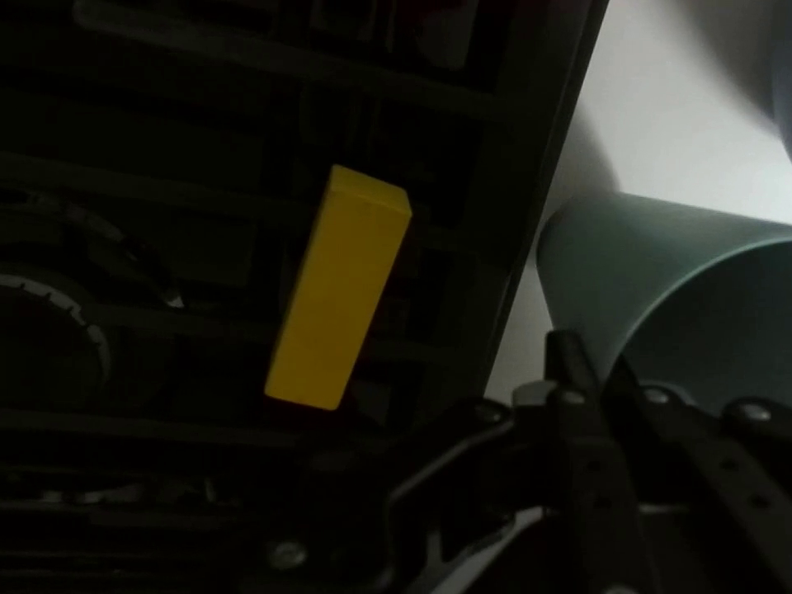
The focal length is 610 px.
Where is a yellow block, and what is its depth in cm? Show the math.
Position in the image: (340, 289)
Opposite edges: (297, 279), (377, 304)
Span in the image = √((377 − 297)² + (304 − 279)²) = 84 px
Physical span ≈ 2.7 cm
Depth = focal length × physical span ÷ span in the image = 610 × 2.7 ÷ 84 = 19.6 cm
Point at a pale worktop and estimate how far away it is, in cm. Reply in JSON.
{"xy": [662, 102], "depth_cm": 25.4}
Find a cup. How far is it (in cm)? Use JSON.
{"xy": [732, 308], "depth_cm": 21.2}
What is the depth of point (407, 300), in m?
0.25
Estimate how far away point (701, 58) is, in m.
0.25
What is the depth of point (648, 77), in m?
0.25
